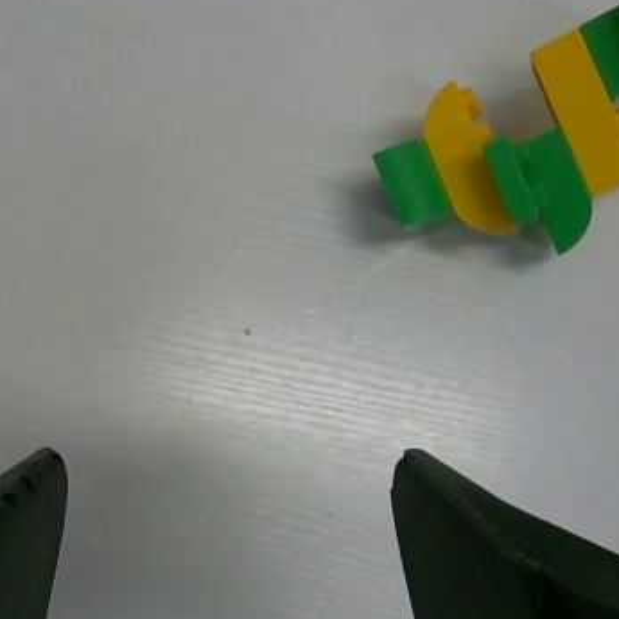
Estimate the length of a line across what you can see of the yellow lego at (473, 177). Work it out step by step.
Physical size ≈ 6.0 cm
Opposite edges: (440, 90), (495, 233)
Size in the image = √((495 - 440)² + (233 - 90)²) = 153 px
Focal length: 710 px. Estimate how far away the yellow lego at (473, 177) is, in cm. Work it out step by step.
Depth = focal length · physical size / size in the image = 710 · 6.0 / 153 = 27.8 cm
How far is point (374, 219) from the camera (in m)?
0.31
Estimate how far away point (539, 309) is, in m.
0.32
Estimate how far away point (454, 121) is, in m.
0.28
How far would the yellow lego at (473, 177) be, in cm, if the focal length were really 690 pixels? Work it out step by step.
Depth = focal length · physical size / size in the image = 690 · 6.0 / 153 = 27.1 cm
